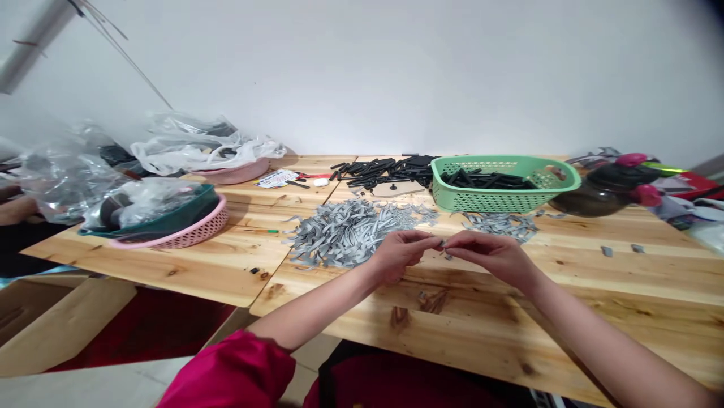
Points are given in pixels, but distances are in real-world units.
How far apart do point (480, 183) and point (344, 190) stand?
0.396m

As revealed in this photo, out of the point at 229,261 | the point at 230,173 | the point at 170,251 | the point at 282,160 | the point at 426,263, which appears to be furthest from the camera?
the point at 282,160

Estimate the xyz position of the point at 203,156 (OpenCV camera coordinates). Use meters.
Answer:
(-0.544, -0.207, 0.595)

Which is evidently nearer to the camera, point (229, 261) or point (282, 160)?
point (229, 261)

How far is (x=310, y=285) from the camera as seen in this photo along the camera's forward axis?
34.1 cm

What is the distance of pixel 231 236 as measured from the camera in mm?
467

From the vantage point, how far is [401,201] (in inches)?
20.43

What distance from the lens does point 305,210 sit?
20.34 inches

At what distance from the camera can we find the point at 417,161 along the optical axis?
70.2 cm

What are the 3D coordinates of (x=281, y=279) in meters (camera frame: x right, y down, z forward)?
(-0.167, 0.206, 0.355)

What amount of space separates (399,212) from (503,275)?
0.273 metres

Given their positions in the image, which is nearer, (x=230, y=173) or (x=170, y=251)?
(x=170, y=251)

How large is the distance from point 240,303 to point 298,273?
11.3 cm

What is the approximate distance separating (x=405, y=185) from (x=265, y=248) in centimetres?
44.8

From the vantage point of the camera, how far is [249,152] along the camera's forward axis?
0.601m

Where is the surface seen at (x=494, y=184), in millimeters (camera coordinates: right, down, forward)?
(332, -61, 447)

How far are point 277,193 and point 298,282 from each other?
40.9 centimetres

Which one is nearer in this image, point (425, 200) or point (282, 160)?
point (425, 200)

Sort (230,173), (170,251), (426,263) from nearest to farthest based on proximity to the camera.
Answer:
(426,263) < (170,251) < (230,173)

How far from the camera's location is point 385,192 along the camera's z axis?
0.550 m

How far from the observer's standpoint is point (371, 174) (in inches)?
25.68

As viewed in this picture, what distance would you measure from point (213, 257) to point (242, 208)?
8.29 inches

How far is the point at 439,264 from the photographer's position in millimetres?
346
